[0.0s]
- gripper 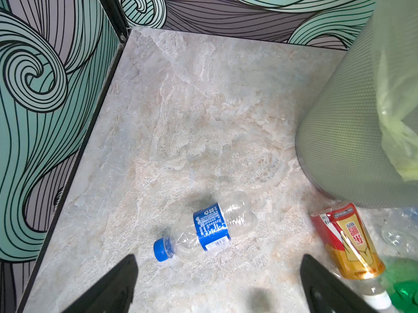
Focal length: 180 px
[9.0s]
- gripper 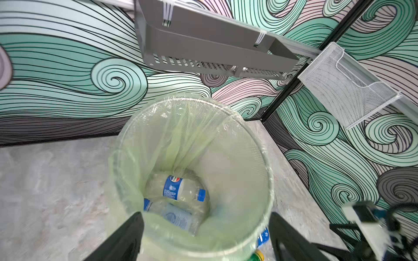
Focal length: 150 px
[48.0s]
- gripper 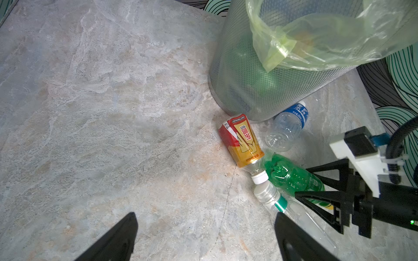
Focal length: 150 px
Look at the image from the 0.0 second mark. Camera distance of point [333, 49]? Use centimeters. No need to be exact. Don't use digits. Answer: Forty-four centimetres
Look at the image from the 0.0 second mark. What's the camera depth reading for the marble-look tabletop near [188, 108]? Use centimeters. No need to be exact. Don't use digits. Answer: Thirty-nine centimetres
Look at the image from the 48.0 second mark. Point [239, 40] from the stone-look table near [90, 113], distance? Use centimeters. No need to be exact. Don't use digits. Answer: Twenty-nine centimetres
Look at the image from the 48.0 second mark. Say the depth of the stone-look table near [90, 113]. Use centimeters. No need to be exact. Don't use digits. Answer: Twenty-seven centimetres
